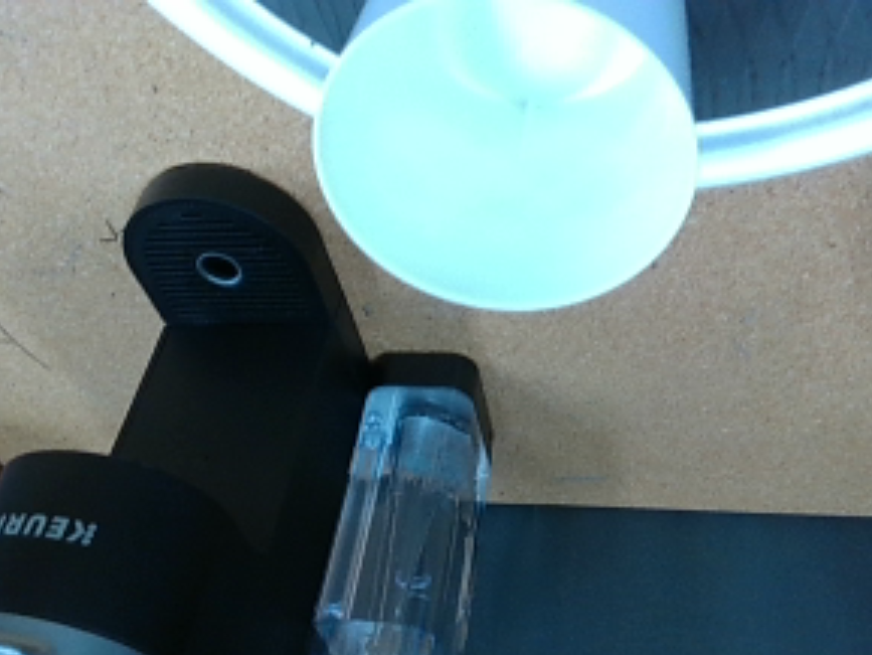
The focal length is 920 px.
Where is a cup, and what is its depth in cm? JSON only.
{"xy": [505, 143], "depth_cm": 23.1}
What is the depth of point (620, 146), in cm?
21.2
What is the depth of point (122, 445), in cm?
56.0
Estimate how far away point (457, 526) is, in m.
0.597
